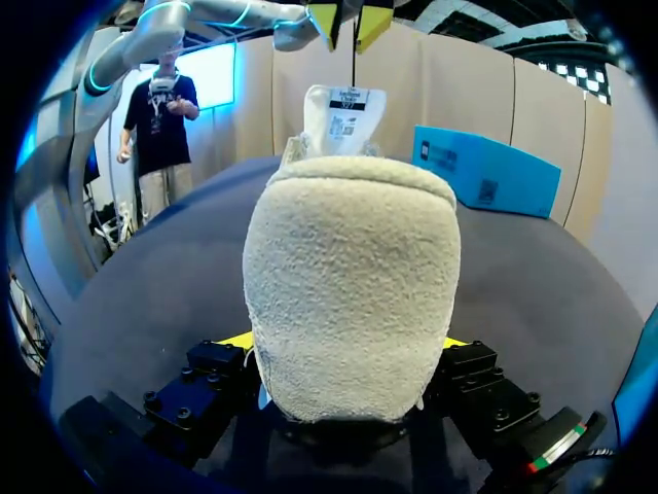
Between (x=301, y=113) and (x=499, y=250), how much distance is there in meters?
1.777

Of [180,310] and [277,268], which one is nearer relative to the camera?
[277,268]

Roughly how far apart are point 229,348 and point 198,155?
2260mm

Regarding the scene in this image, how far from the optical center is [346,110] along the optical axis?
0.161 meters

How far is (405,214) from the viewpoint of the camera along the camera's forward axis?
1.89 inches

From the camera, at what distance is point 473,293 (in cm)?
17.5

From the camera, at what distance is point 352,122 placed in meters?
0.162

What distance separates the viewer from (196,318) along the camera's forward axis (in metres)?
0.144

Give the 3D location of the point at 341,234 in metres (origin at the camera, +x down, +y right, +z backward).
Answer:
(-0.004, 0.000, -0.048)

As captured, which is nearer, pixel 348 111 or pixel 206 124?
pixel 348 111

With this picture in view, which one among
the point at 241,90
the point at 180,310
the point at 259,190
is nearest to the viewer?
the point at 180,310

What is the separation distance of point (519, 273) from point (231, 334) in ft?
0.998

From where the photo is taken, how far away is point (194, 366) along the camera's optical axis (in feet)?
0.189

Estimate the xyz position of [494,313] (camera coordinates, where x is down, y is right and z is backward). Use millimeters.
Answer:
(53, 133, -153)

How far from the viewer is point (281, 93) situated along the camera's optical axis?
143.6cm

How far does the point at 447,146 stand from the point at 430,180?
47.1 centimetres

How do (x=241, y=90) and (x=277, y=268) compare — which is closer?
(x=277, y=268)

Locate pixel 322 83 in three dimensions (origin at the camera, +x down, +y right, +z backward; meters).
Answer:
(-1.297, -0.163, -1.284)

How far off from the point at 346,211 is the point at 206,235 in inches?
11.25

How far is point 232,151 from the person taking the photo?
167.8 centimetres

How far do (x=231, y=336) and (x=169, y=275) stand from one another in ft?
0.428

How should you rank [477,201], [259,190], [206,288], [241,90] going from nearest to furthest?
[206,288] < [477,201] < [259,190] < [241,90]

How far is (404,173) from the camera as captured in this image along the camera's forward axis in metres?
0.049
